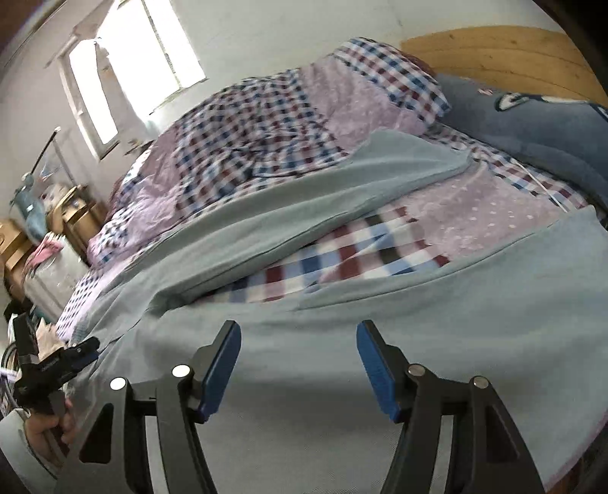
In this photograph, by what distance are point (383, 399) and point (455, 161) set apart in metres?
0.48

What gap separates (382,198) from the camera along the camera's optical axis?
0.34 m

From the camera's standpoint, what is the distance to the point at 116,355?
24.3cm

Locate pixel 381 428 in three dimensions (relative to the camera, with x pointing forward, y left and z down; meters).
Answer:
(0.116, -0.052, 0.105)

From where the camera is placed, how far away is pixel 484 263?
170 millimetres

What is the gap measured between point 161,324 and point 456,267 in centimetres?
31.7

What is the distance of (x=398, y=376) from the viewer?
0.244ft

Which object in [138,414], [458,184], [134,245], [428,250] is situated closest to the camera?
[138,414]

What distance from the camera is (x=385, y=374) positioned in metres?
0.08

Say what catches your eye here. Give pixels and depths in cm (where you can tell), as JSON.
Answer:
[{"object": "wooden headboard", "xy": [505, 53]}, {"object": "quilted bedspread", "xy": [265, 125], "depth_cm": 71.9}, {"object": "dusky blue pillow", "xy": [532, 125]}]

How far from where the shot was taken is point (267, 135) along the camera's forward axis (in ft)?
2.22

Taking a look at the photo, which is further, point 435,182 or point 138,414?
point 435,182

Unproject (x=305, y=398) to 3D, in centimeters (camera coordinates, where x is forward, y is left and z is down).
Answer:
(14.2, -0.4, 9.2)

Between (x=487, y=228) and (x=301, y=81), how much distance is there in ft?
2.84

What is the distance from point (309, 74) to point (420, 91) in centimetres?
47.4

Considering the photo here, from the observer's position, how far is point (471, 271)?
0.17m

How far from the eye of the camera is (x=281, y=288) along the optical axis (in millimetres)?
292

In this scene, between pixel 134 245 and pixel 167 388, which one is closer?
pixel 167 388
